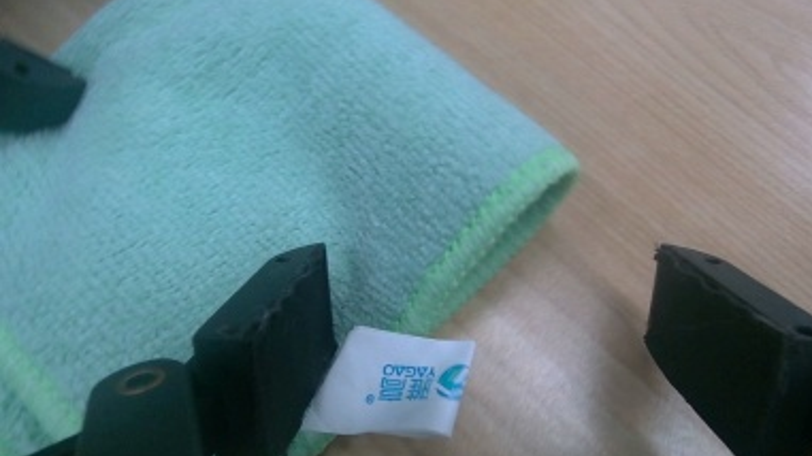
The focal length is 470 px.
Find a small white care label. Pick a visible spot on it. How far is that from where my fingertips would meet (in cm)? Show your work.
Where the fingertips would meet: at (487, 273), depth ≈ 11.2 cm
Small white care label: at (391, 391), depth ≈ 8.0 cm
Forward = object depth - fingertip depth = 8.0 - 11.2 = -3.2 cm
Right of the fingertips ≈ -1.9 cm
Down from the fingertips ≈ 1.8 cm
Total distance = √(forward² + right² + down²) = √((-3.2)² + (-1.9)² + 1.8²) = 4.1 cm
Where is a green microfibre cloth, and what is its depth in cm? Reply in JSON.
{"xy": [280, 128], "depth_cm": 9.9}
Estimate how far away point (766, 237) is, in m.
0.119
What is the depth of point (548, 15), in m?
0.154
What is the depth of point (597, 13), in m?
0.154
